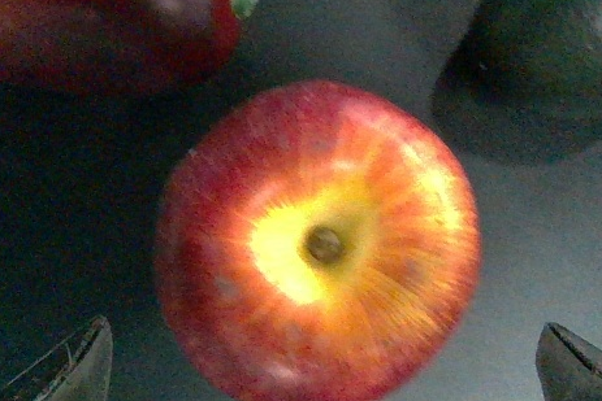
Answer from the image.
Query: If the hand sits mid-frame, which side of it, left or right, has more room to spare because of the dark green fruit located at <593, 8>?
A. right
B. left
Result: B
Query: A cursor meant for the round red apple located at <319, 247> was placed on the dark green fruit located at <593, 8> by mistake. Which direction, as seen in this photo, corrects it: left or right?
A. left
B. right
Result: A
